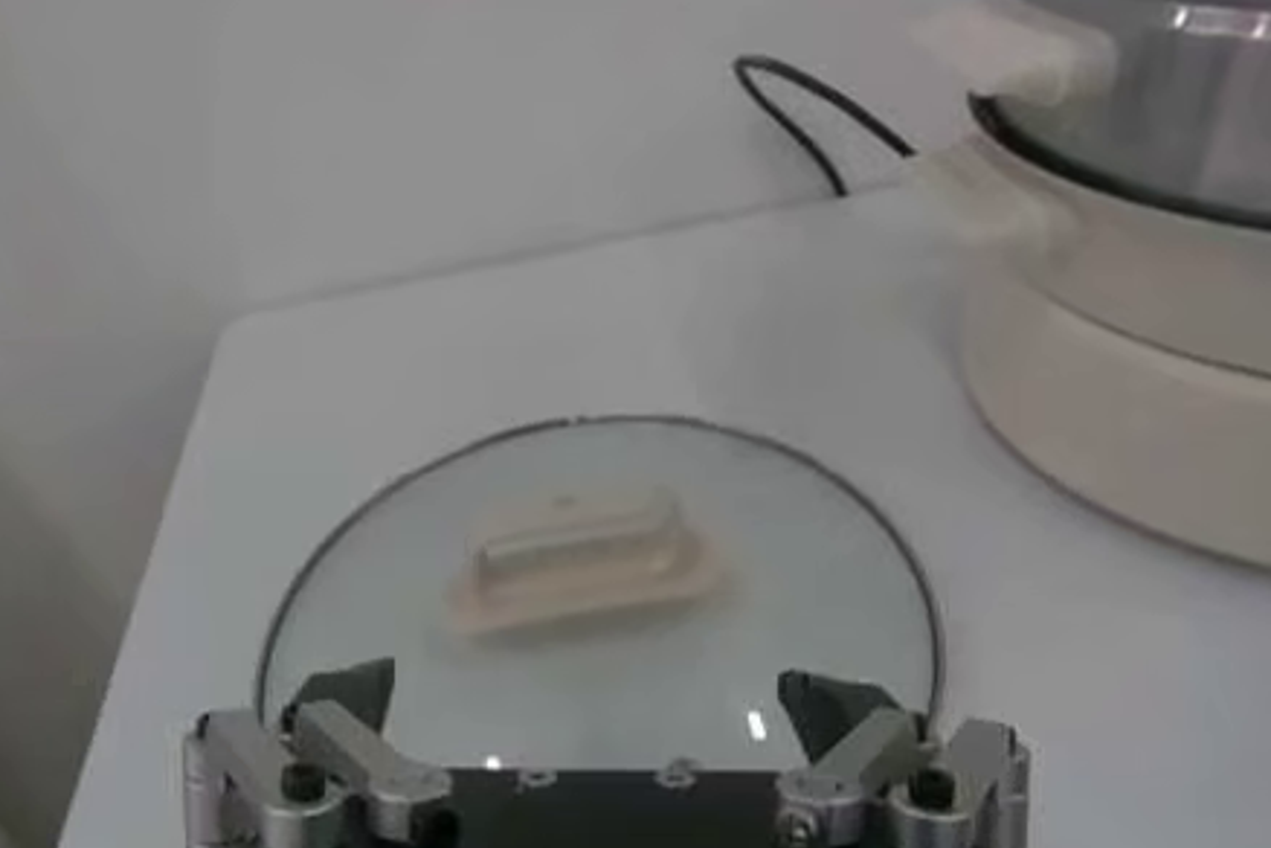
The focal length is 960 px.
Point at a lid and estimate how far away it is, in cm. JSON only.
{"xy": [596, 579], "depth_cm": 38.0}
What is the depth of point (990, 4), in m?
0.365
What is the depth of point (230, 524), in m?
0.503
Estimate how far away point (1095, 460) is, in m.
0.400
